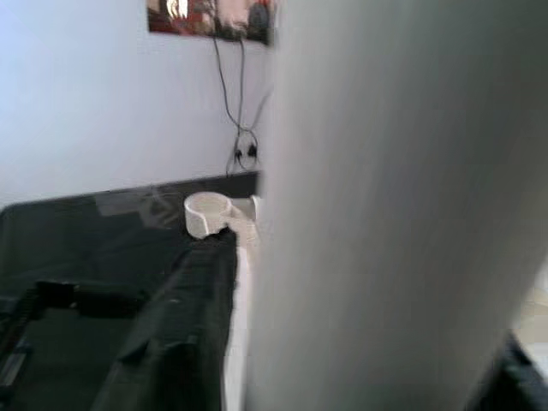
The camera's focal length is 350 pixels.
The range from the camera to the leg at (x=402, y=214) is 52 mm.
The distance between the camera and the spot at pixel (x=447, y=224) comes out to 51 mm.
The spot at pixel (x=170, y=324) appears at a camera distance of 62 mm.
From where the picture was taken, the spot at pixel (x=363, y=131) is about 50 mm away.
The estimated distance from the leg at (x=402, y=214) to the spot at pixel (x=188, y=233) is 459 mm.
